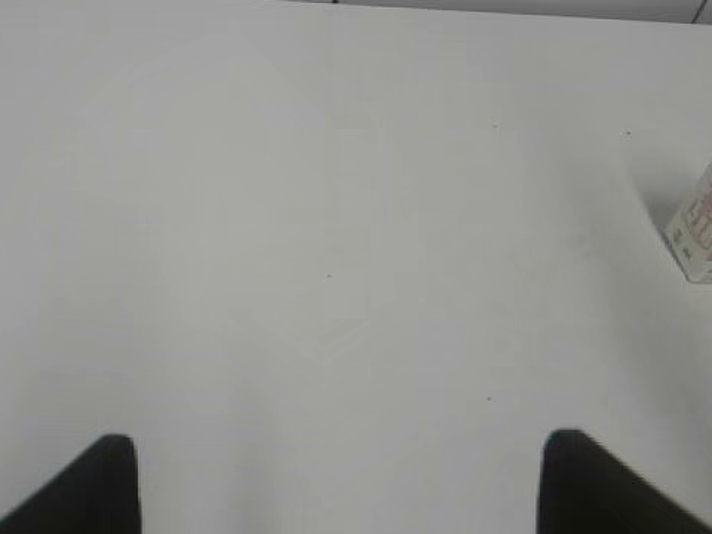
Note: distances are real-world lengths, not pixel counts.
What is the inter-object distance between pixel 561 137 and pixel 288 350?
0.31m

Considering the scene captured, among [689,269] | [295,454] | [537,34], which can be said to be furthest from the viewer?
[537,34]

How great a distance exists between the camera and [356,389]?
41.0cm

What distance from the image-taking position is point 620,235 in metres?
0.52

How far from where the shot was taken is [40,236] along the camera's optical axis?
462 millimetres

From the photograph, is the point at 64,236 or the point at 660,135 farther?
the point at 660,135

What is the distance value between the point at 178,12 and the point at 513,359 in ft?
1.47

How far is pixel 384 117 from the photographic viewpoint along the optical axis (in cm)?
58.9

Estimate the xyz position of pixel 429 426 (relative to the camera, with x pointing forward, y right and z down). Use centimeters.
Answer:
(39.9, 4.0, 8.7)

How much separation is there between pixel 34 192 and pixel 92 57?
169 millimetres

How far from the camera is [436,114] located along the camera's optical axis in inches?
23.61

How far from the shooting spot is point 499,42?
27.03 inches

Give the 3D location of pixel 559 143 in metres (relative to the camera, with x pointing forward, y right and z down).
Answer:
(0.589, 0.161, -0.098)

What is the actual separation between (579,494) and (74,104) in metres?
0.54

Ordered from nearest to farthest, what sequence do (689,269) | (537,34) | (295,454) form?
1. (295,454)
2. (689,269)
3. (537,34)

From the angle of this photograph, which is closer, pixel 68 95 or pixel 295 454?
pixel 295 454

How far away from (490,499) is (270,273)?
18.8 centimetres

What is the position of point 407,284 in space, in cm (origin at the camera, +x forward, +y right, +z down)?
(46.9, 3.3, 1.1)

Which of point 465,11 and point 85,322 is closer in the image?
point 85,322

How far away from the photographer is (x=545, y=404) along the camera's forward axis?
16.42 inches

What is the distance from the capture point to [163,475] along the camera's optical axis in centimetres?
36.2

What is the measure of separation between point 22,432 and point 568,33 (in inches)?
23.27

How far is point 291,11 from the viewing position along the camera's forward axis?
68.9cm
